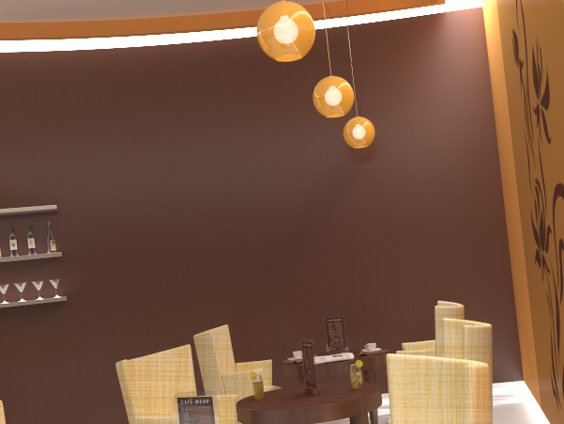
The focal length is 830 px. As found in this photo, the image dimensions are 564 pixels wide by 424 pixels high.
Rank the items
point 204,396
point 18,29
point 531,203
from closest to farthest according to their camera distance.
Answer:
point 204,396 < point 531,203 < point 18,29

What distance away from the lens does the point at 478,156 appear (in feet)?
26.7

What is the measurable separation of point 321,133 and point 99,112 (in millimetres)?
2192

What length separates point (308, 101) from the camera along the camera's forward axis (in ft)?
27.7

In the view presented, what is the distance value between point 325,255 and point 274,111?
60.3 inches

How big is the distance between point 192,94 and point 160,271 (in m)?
1.79

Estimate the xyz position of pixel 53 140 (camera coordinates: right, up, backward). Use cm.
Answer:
(-222, 69, -832)

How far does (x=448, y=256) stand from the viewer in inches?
321

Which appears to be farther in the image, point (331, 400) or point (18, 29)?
point (18, 29)

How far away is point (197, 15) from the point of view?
27.3ft

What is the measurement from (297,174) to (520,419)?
326cm

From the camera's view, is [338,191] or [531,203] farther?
[338,191]

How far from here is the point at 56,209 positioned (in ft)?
26.5

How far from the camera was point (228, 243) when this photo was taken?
27.6ft

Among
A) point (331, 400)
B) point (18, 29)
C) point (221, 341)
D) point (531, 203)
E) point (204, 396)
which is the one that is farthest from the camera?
point (18, 29)

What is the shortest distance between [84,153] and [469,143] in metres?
3.78

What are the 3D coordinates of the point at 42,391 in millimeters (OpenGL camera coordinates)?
(-2287, -1721, -8070)

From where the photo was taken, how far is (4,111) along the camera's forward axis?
823 cm

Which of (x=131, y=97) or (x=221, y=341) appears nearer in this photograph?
(x=221, y=341)

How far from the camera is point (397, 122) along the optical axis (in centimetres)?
831

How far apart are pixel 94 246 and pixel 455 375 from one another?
5.51 metres

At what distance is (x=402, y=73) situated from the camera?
328 inches

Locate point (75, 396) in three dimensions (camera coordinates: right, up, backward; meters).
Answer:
(-1.99, -1.78, -8.13)
